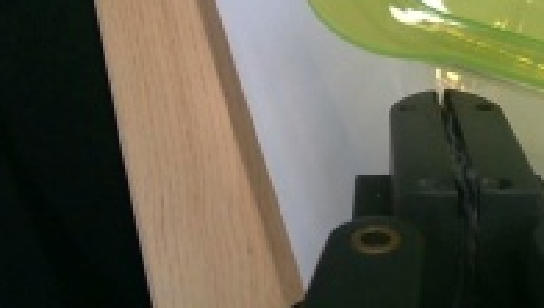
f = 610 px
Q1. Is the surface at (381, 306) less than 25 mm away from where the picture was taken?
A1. no

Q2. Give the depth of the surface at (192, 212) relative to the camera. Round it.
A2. It's roughly 15 cm from the lens.

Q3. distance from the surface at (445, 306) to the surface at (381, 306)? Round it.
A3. About 2 cm.

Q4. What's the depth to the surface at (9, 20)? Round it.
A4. Around 29 cm.

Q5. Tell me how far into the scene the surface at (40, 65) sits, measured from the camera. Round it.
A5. Its depth is about 27 cm.

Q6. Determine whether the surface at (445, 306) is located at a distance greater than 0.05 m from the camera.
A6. yes

